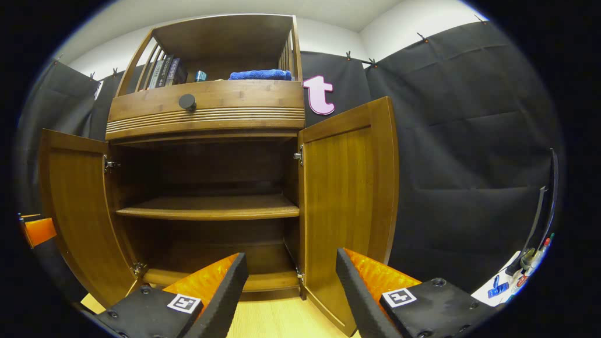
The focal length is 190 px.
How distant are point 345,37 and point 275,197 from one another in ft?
6.083

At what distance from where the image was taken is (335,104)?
109.7 centimetres

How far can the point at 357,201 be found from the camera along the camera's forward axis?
0.881ft

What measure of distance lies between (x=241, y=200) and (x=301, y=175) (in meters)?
0.271

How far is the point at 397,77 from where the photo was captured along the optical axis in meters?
0.963

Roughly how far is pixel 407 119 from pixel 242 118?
38.13 inches

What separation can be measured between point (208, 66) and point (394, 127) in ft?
2.939

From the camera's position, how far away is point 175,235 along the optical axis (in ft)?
2.312

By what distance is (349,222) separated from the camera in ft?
0.942

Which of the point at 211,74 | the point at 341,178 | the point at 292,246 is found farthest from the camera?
the point at 211,74

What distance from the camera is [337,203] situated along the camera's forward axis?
12.75 inches

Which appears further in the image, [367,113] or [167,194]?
[167,194]

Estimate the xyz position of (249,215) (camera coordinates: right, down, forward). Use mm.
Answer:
(-126, 130, 433)

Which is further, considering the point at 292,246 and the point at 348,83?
the point at 348,83

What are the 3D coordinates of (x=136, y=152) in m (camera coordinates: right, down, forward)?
(-0.577, -0.071, 0.466)

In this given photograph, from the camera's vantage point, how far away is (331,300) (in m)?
0.331

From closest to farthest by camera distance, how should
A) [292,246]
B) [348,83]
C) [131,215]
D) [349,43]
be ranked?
[131,215] → [292,246] → [348,83] → [349,43]

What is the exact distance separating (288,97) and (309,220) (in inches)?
14.17

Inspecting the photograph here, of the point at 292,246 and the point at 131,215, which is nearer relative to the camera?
the point at 131,215

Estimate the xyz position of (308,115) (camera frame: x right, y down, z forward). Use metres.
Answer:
(0.049, -0.361, 1.054)

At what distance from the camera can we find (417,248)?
815 mm

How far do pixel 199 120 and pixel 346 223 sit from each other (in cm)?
40.6

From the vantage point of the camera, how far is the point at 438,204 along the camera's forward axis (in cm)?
75.3
